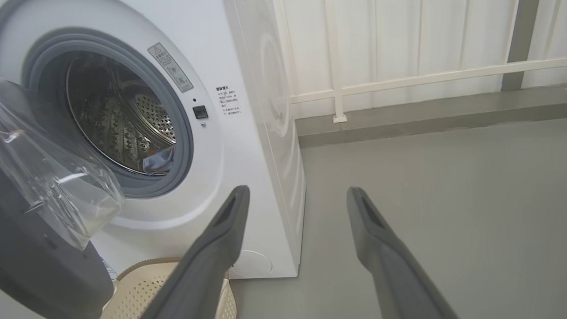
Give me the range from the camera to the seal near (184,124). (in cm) Estimated at 42.1cm.
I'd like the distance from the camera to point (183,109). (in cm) Looks like 40.7cm.
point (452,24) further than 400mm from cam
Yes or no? yes
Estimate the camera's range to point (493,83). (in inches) About 42.8in from the camera.
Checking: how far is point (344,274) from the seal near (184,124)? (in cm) Roughly 47.8cm in a straight line.
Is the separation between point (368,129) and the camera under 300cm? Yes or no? yes
